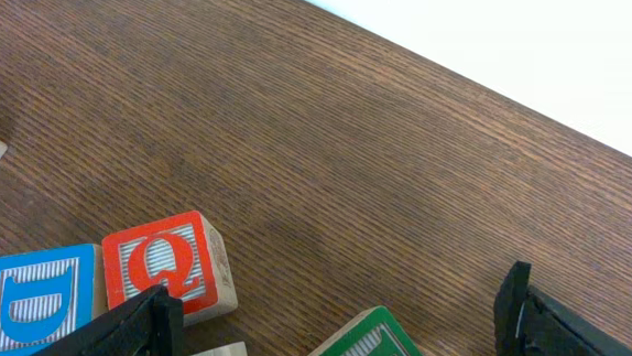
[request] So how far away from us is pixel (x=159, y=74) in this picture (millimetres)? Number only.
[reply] 169
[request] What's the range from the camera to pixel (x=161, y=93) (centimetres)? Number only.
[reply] 16.5
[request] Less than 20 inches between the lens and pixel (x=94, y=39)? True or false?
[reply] true
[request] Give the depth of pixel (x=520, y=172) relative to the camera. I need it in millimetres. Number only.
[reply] 153
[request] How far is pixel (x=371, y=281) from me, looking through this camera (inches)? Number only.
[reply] 5.3
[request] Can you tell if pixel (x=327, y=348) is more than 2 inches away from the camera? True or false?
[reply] true
